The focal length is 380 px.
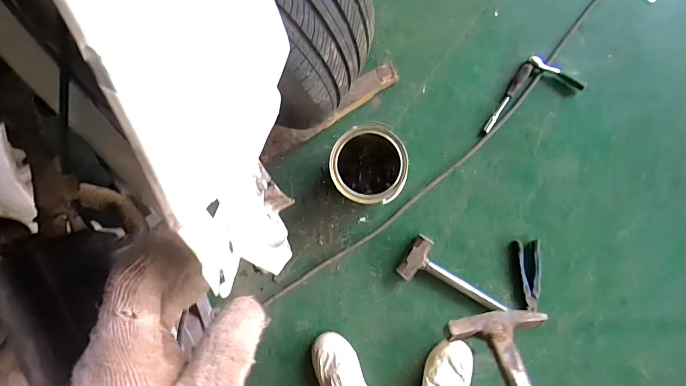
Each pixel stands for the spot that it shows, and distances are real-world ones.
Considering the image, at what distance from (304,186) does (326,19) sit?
1.705ft

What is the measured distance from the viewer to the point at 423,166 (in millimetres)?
921

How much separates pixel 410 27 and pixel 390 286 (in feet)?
2.091

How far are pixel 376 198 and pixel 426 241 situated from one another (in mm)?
188

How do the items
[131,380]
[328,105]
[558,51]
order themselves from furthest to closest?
[558,51]
[328,105]
[131,380]

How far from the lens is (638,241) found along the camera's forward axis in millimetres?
894

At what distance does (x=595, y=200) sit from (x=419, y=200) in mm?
405

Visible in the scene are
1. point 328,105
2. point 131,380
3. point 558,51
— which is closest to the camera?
point 131,380

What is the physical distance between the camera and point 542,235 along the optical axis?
0.926 meters

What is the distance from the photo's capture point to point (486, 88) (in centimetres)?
92.1

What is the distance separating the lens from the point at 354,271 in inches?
37.24

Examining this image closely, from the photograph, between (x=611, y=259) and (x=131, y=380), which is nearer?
(x=131, y=380)

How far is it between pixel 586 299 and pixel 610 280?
3.37 inches

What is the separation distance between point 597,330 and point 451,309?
34.4 cm

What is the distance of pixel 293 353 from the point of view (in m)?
0.967

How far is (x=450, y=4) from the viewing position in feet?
2.990

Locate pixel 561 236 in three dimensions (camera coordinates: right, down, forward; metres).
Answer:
(0.528, 0.106, 0.925)

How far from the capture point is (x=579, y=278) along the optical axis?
918 millimetres

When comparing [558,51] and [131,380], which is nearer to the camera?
[131,380]

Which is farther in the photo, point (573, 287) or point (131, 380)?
point (573, 287)

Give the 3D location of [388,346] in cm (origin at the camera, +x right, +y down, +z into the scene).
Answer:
(11.3, 37.5, 93.7)

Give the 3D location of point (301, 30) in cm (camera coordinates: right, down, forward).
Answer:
(-5.0, -19.6, 46.2)

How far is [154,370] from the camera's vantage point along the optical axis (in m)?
0.182
